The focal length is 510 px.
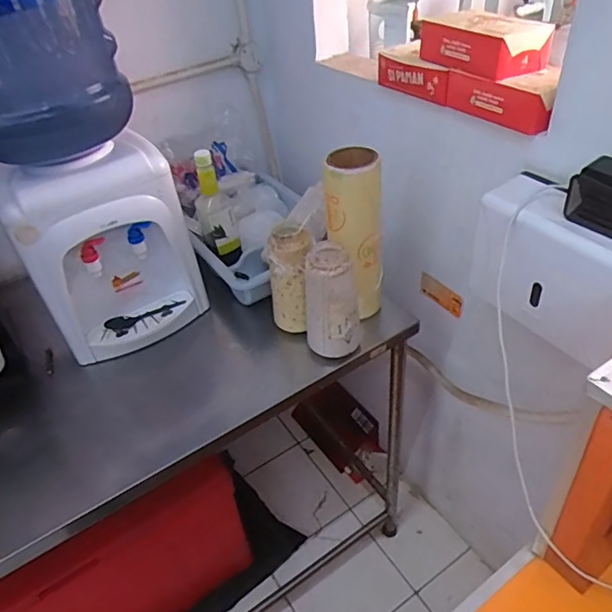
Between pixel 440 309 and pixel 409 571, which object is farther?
pixel 409 571

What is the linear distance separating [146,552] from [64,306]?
64.8 cm

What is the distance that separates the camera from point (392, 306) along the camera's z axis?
1205 mm

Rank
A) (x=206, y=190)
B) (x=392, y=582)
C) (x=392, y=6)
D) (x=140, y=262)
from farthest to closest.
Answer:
(x=392, y=582) → (x=392, y=6) → (x=206, y=190) → (x=140, y=262)

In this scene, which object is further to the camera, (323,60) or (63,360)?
(323,60)

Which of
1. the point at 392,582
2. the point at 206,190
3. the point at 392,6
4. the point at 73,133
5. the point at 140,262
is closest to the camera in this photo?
the point at 73,133

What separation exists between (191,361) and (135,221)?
31.8 cm

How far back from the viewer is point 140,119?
1.11m

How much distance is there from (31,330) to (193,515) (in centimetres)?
57.9

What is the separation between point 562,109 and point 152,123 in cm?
84.9

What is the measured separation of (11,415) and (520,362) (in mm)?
973

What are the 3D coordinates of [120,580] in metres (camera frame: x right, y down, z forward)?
(-0.438, 0.647, 1.206)

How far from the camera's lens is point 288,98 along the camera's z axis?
4.684ft

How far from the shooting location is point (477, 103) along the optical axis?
0.82m

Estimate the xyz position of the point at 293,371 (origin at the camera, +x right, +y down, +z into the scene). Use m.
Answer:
(-0.025, 0.133, 1.030)

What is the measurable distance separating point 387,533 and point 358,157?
119.7cm

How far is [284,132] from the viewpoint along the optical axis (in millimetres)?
1474

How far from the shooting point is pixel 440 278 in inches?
44.39

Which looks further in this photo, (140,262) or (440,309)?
(440,309)

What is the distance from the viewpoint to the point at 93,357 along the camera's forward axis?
3.263 ft

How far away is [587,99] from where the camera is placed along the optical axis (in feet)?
2.24

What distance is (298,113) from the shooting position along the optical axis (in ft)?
4.71

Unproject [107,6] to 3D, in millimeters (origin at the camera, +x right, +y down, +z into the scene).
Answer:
(-330, -498, 851)
